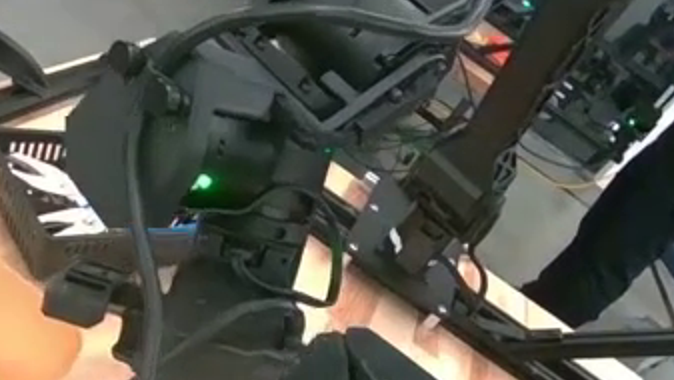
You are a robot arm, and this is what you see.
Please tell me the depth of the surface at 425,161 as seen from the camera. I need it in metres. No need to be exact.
0.60m
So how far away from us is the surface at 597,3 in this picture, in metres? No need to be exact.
0.46m
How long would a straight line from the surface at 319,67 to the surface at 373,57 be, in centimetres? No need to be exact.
2cm
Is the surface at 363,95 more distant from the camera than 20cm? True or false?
true
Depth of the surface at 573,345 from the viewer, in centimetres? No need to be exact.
66cm
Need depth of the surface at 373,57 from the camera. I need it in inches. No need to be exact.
11in
